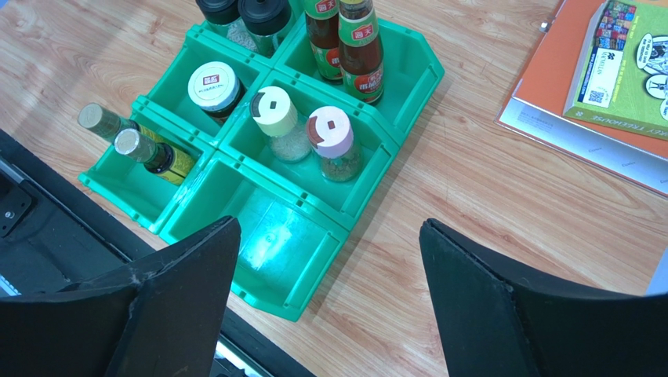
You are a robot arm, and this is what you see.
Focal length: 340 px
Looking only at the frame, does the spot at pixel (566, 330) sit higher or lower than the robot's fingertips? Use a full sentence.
In the frame, the spot at pixel (566, 330) appears lower than the robot's fingertips.

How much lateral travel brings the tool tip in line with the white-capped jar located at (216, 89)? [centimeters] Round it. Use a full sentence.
I need to move sideways to line up with the white-capped jar located at (216, 89), and the move is 13 cm to the left.

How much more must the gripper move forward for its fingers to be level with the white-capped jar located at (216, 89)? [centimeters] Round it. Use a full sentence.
Ignoring sideways offset, the white-capped jar located at (216, 89) is ahead of the fingertips along the approach axis by 26 cm.

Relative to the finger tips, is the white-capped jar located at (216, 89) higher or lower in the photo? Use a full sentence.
In the photo, the white-capped jar located at (216, 89) appears higher than the finger tips.

